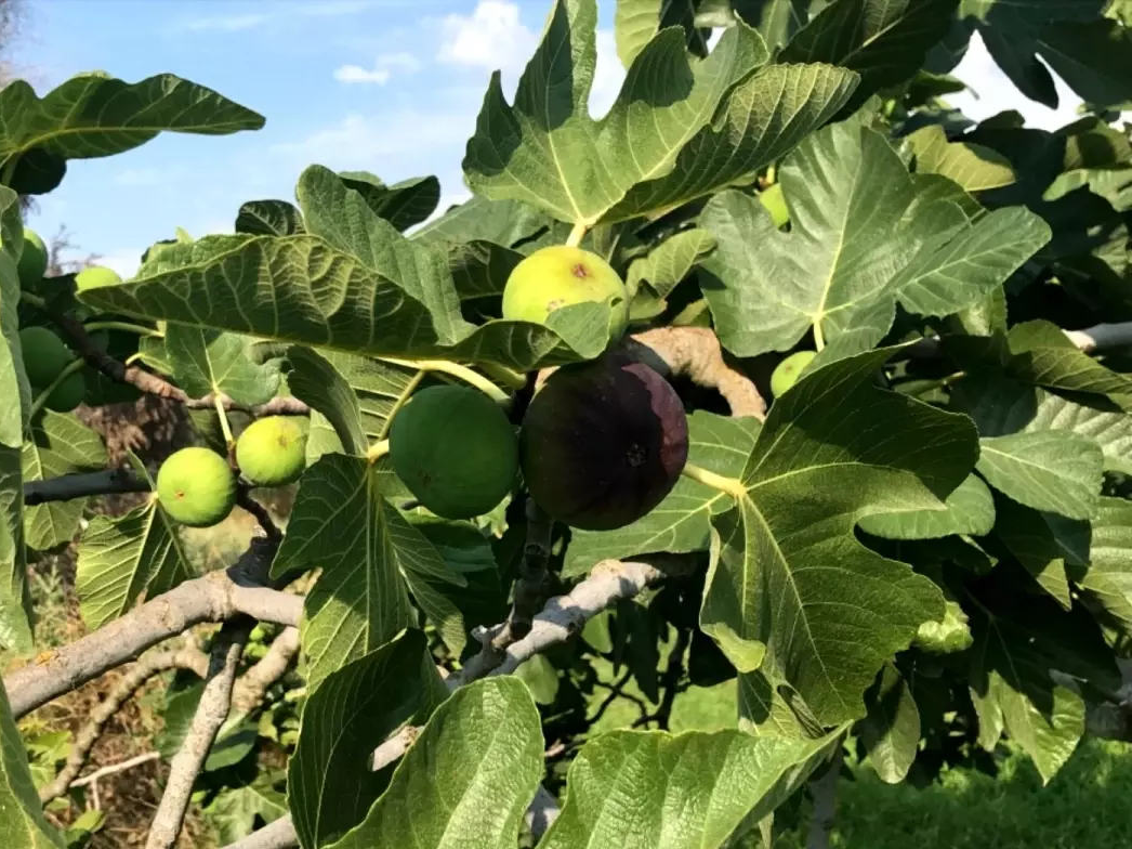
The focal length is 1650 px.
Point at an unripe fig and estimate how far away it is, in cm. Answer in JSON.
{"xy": [602, 443], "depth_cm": 48.3}
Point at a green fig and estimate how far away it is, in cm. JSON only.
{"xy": [196, 486], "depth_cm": 63.0}
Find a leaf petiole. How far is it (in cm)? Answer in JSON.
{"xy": [458, 375], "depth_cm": 50.1}
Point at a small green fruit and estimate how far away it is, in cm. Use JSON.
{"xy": [455, 451], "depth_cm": 47.8}
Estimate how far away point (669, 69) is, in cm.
56.7
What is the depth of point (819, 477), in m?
0.554
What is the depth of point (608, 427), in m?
0.483
